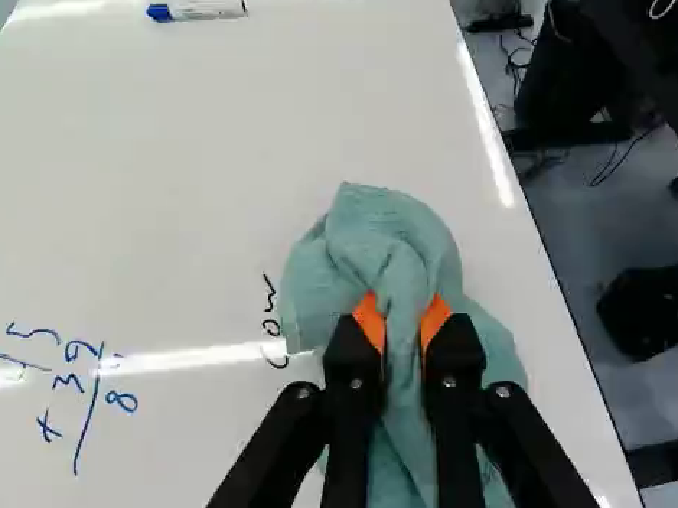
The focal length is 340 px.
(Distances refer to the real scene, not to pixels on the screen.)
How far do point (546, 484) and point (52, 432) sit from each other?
0.33 m

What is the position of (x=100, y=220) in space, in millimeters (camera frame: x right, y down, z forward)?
(-214, -31, 354)

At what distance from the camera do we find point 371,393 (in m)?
0.13

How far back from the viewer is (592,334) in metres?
0.95

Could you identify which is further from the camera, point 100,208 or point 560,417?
point 100,208

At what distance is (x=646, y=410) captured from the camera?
846 millimetres

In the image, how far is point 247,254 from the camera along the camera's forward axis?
12.58 inches

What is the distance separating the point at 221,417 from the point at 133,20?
0.51 metres

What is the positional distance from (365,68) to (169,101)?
0.22 metres

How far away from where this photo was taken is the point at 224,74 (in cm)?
42.4

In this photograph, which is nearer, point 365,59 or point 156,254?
point 156,254

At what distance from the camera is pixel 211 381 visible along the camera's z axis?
10.97 inches

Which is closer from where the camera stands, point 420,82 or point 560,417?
point 560,417

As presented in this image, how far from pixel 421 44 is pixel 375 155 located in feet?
0.62

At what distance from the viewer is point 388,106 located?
0.38 meters

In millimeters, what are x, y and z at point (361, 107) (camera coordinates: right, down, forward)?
(26, -162, 380)

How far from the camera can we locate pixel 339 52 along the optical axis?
0.42m
